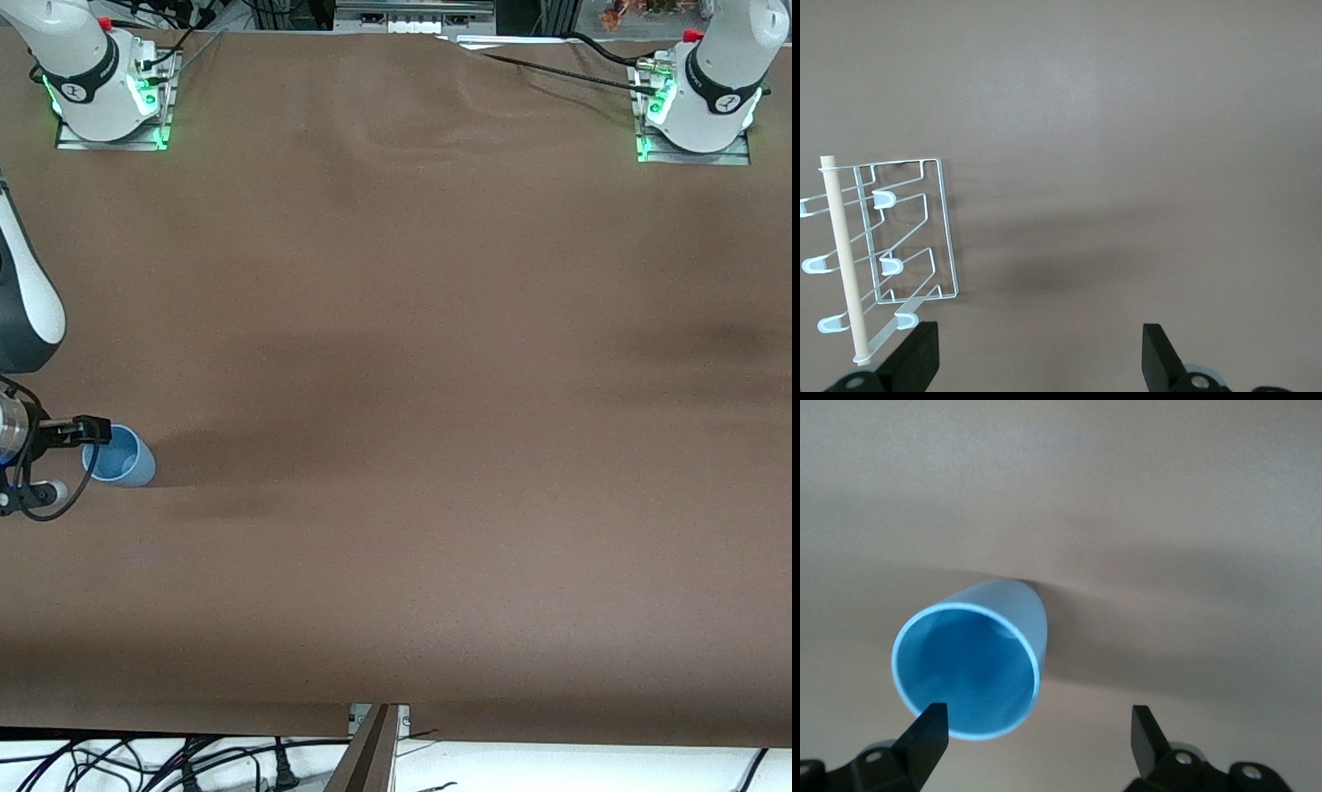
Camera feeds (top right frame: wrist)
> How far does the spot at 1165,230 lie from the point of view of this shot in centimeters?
Estimated at 55.6 centimetres.
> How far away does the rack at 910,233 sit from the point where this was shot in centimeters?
The camera is 54.7 centimetres from the rack at 910,233.
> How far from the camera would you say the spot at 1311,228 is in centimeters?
Maybe 55.7 centimetres.
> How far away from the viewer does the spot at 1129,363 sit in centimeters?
Looks like 59.2 centimetres.
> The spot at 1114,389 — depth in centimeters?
Approximately 59.9 centimetres.
